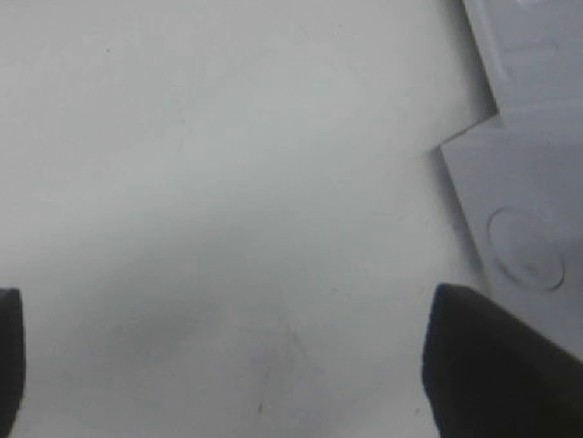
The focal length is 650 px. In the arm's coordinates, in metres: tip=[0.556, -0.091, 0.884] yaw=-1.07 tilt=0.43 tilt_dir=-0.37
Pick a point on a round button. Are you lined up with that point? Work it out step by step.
Round button: pixel (527, 255)
Going straight down, the gripper lands at: (100, 213)
Error right in the picture ≈ 0.152 m
Error up in the picture ≈ -0.015 m
Picture right, in the arm's axes = (cos(yaw), sin(yaw)) = (cos(-1.07), sin(-1.07)) = (0.480, -0.877)
Picture up, in the arm's axes = (-sin(yaw), cos(yaw)) = (0.877, 0.480)
Move = error right × picture right + error up × picture up = 0.152 × (0.480, -0.877) + (-0.015) × (0.877, 0.480) = (0.060, -0.141) m
New position = tip + move = (0.556, -0.091) + (0.060, -0.141) = (0.616, -0.232) m
Distance to move = √(0.060² + (-0.141)²) = 0.153 m
Lined up (within 0.02 m)? 0.153 ≥ 0.02, so no
